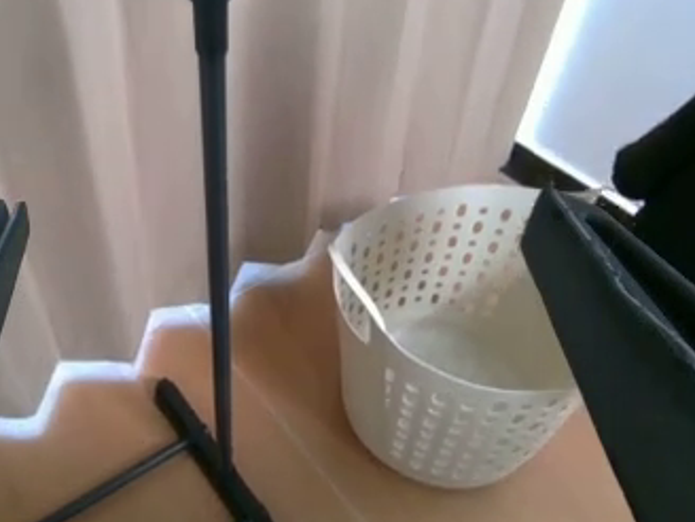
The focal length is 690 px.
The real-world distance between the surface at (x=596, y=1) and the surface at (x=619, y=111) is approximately 21.7 centimeters.
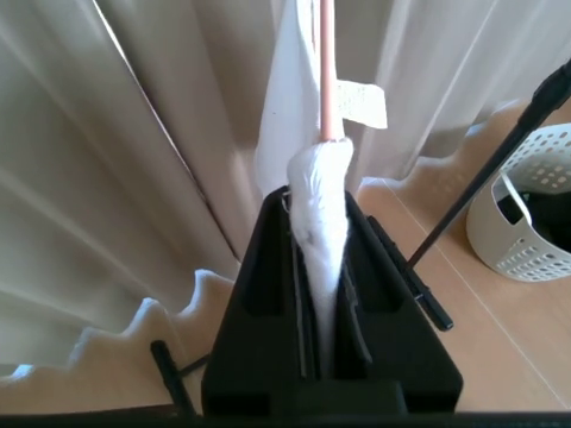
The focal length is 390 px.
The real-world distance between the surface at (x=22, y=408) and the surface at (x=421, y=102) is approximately 142.3 centimeters.
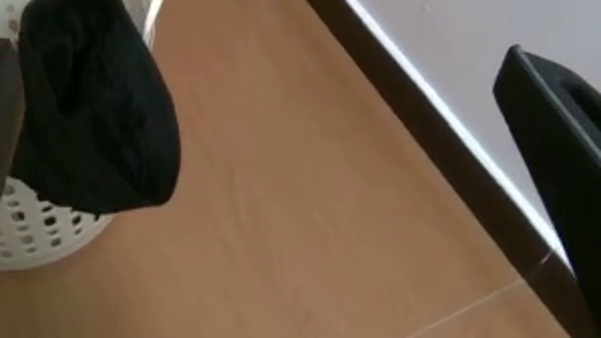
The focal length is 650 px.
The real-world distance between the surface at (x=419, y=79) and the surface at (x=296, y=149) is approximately 22.0 centimeters.
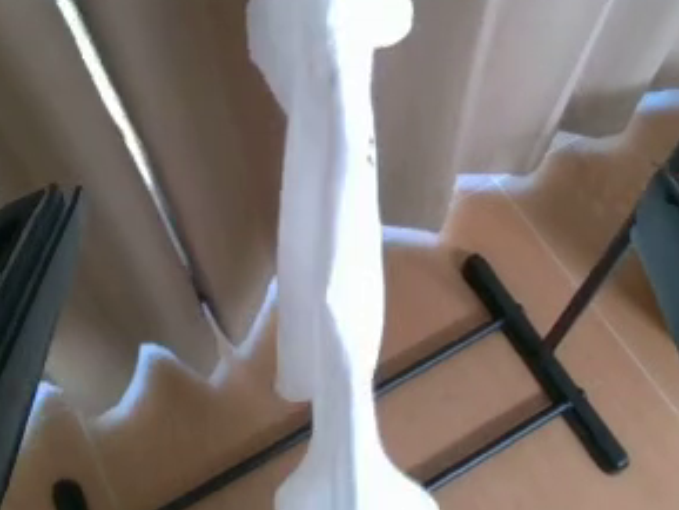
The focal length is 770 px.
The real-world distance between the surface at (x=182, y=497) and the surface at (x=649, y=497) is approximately 71.6 centimeters.
